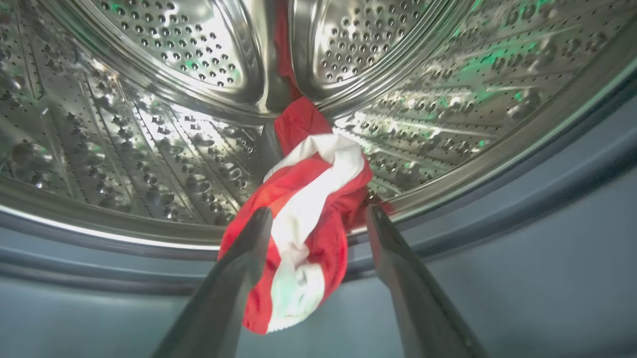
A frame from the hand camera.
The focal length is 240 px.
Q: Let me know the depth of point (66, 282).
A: around 0.130 m
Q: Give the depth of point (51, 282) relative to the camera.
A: around 0.127 m
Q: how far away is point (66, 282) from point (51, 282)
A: around 0.008 m
